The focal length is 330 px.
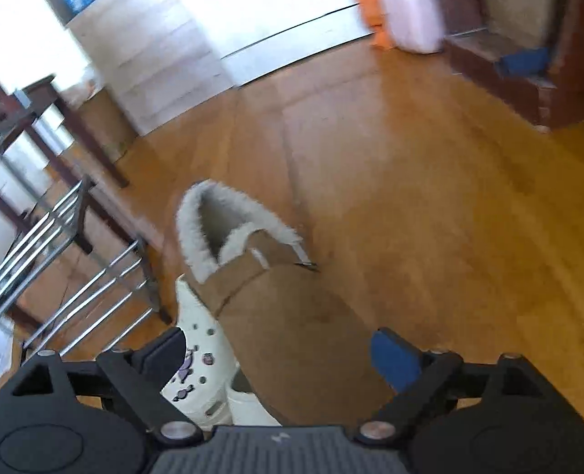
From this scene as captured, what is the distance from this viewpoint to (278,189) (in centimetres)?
58.9

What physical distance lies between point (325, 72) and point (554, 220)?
79.6 centimetres

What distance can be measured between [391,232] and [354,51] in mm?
833

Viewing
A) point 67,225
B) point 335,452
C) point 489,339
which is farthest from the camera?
point 67,225

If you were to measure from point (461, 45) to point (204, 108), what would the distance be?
93.9cm

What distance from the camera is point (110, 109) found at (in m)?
1.18

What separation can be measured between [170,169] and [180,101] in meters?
0.46

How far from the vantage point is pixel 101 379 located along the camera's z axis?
7.3cm

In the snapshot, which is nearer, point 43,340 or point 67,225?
point 67,225

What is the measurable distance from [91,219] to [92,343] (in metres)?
0.57

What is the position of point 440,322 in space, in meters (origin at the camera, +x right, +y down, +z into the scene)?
(0.150, 0.084, 0.311)

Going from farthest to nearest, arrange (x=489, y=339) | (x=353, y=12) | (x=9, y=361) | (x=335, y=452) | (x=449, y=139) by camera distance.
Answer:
1. (x=353, y=12)
2. (x=9, y=361)
3. (x=449, y=139)
4. (x=489, y=339)
5. (x=335, y=452)

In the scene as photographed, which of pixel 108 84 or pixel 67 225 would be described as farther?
pixel 108 84

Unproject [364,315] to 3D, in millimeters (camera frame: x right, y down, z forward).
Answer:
(79, 84, 356)

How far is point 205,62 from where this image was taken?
109.8 cm

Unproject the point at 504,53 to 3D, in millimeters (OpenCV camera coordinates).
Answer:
(382, -332, 454)

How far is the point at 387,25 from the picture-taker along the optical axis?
2.510 feet

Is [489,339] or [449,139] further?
[449,139]

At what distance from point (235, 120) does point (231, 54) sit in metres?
0.35

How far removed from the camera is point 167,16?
3.162 feet

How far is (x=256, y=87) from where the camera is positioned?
3.610 feet

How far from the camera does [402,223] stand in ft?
1.38

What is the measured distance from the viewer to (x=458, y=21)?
1.926 feet
